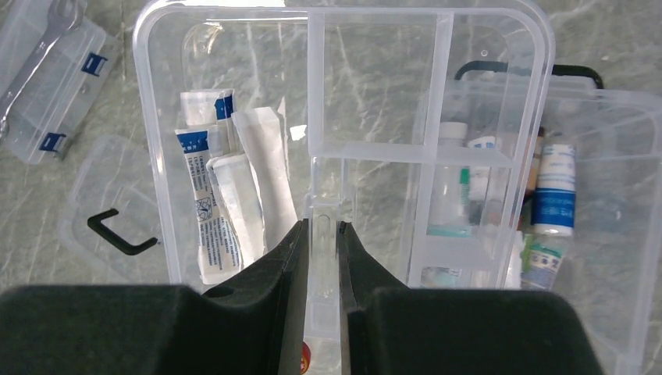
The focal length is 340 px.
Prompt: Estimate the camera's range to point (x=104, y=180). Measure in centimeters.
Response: around 46 centimeters

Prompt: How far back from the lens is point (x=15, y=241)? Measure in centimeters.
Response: around 50 centimeters

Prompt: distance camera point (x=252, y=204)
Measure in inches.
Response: around 6 inches

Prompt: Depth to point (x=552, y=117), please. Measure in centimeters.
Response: around 34 centimeters

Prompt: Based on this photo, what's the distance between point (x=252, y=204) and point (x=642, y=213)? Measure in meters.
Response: around 0.37 meters

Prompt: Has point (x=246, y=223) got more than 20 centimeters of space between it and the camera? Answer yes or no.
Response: no

